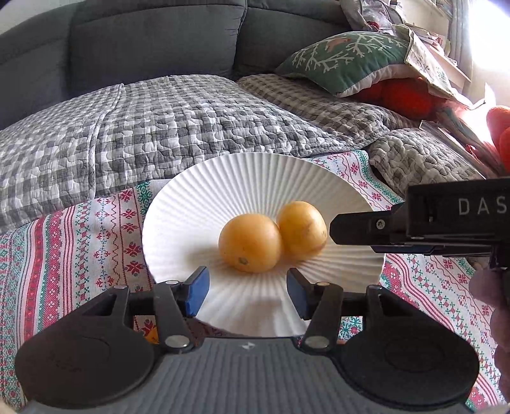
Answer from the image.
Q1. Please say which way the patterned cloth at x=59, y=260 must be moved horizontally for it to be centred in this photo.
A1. right

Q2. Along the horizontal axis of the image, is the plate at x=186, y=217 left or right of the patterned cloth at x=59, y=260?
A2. right

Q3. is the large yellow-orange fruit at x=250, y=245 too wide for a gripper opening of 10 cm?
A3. no

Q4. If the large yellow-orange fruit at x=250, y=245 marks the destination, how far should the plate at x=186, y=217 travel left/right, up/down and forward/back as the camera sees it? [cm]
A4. 5.9 cm right, 1.9 cm down, 5.1 cm back

